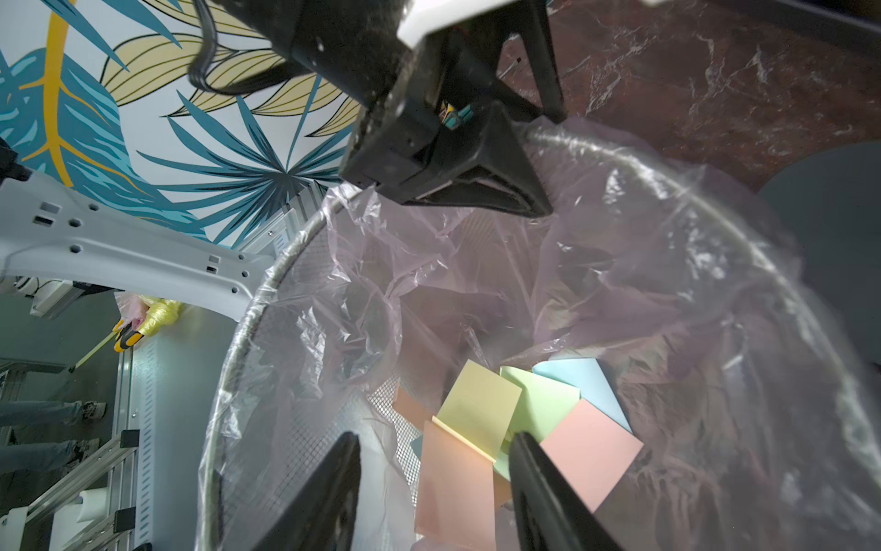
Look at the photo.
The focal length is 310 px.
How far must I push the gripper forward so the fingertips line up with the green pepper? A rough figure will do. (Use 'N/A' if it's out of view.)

N/A

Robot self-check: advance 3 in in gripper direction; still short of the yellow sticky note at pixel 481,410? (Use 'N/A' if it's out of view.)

yes

